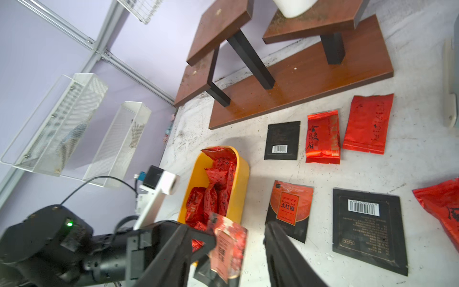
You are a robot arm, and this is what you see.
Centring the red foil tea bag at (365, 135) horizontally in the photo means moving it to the left.
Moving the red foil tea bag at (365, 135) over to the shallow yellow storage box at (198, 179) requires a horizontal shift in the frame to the left.
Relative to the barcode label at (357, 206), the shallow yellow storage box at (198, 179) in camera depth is farther.
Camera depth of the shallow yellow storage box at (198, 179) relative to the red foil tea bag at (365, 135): farther.
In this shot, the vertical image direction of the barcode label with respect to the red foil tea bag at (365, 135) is down.
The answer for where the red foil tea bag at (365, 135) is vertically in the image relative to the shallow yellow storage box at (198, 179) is up.
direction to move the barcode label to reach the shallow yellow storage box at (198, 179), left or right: left
